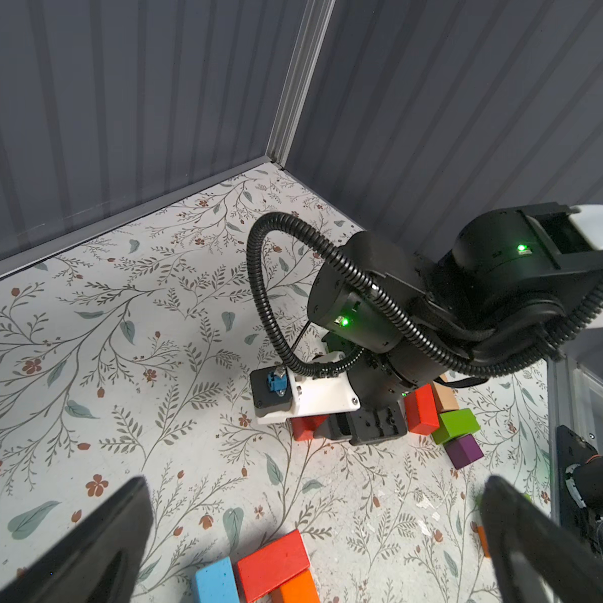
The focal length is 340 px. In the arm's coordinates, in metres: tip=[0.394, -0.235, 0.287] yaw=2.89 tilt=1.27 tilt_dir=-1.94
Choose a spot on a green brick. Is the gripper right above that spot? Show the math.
Green brick: at (457, 421)
Spot straight below the gripper: (204, 600)
Gap right in the image: about 0.290 m
Gap up in the image: about 0.179 m
Image right, in the arm's axes = (cos(yaw), sin(yaw)) = (cos(2.89), sin(2.89)) = (-0.969, 0.249)
Image up, in the arm's axes = (-sin(yaw), cos(yaw)) = (-0.249, -0.969)
Move = gap right * image right + gap up * image up = 0.290 * (-0.969, 0.249) + 0.179 * (-0.249, -0.969) = (-0.326, -0.101) m
Goal = tip + move = (0.394, -0.235) + (-0.326, -0.101) = (0.068, -0.336) m
Distance to move = sqrt((-0.326)^2 + (-0.101)^2) = 0.341 m
Lined up (within 0.02 m)? 0.341 >= 0.02, so no
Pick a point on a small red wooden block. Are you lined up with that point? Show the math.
Small red wooden block: at (279, 562)
Spot straight below the gripper: (204, 600)
Gap right in the image: about 0.054 m
Gap up in the image: about 0.022 m
Image right, in the arm's axes = (cos(yaw), sin(yaw)) = (cos(2.89), sin(2.89)) = (-0.969, 0.249)
Image up, in the arm's axes = (-sin(yaw), cos(yaw)) = (-0.249, -0.969)
Move = gap right * image right + gap up * image up = 0.054 * (-0.969, 0.249) + 0.022 * (-0.249, -0.969) = (-0.058, -0.008) m
Goal = tip + move = (0.394, -0.235) + (-0.058, -0.008) = (0.336, -0.243) m
Distance to move = sqrt((-0.058)^2 + (-0.008)^2) = 0.059 m
Lined up (within 0.02 m)? 0.059 >= 0.02, so no
